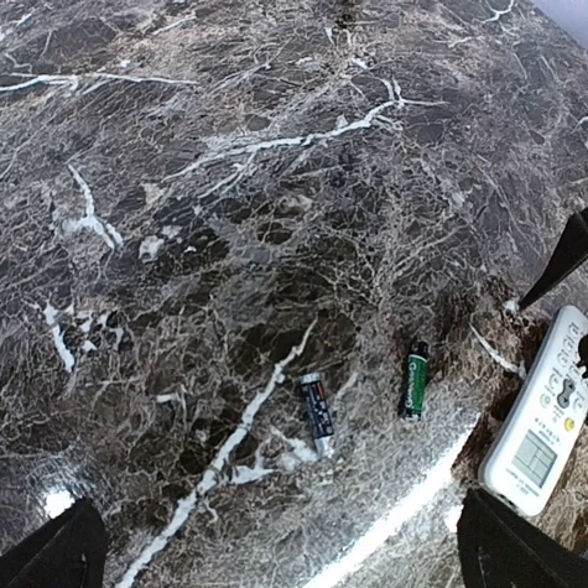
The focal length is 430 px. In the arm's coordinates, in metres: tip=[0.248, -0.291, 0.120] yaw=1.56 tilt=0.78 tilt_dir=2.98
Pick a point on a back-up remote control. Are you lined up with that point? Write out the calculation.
Back-up remote control: at (521, 469)
Going straight down, the gripper lands at: (249, 486)
Offset right in the picture ≈ 0.143 m
Offset up in the picture ≈ -0.004 m
Picture right, in the arm's axes = (cos(yaw), sin(yaw)) = (cos(1.56), sin(1.56)) = (0.011, 1.000)
Picture up, in the arm's axes = (-sin(yaw), cos(yaw)) = (-1.000, 0.011)
Move = offset right × picture right + offset up × picture up = 0.143 × (0.011, 1.000) + (-0.004) × (-1.000, 0.011) = (0.006, 0.143) m
New position = tip + move = (0.248, -0.291) + (0.006, 0.143) = (0.254, -0.148) m
Length of the move = √(0.006² + 0.143²) = 0.143 m
Lined up (within 0.02 m)? 0.143 ≥ 0.02, so no
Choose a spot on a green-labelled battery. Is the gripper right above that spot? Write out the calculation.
Green-labelled battery: at (420, 349)
Going straight down, the gripper lands at: (249, 486)
Offset right in the picture ≈ 0.091 m
Offset up in the picture ≈ 0.067 m
Picture right, in the arm's axes = (cos(yaw), sin(yaw)) = (cos(1.56), sin(1.56)) = (0.011, 1.000)
Picture up, in the arm's axes = (-sin(yaw), cos(yaw)) = (-1.000, 0.011)
Move = offset right × picture right + offset up × picture up = 0.091 × (0.011, 1.000) + 0.067 × (-1.000, 0.011) = (-0.066, 0.092) m
New position = tip + move = (0.248, -0.291) + (-0.066, 0.092) = (0.182, -0.199) m
Length of the move = √((-0.066)² + 0.092²) = 0.113 m
Lined up (within 0.02 m)? 0.113 ≥ 0.02, so no
